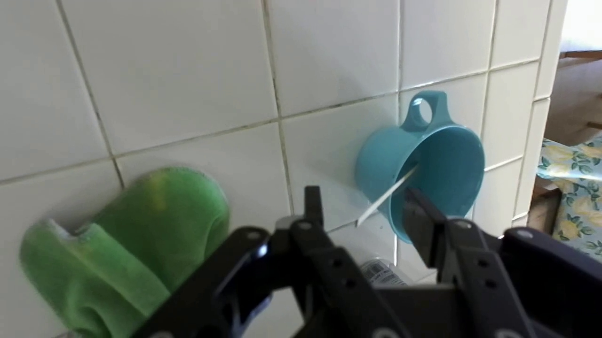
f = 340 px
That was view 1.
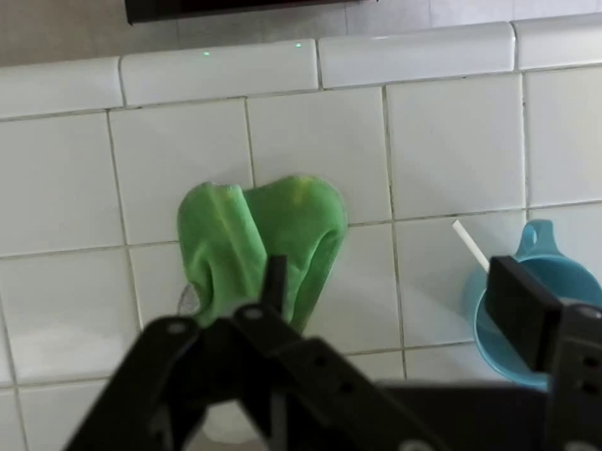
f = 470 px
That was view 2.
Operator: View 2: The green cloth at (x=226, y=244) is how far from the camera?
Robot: 14.6 inches
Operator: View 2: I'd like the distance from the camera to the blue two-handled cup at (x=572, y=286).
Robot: 14.0 inches
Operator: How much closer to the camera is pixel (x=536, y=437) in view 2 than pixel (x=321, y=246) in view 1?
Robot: 1.0 inches
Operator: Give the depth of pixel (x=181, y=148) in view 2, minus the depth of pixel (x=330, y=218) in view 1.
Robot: 2.8 inches
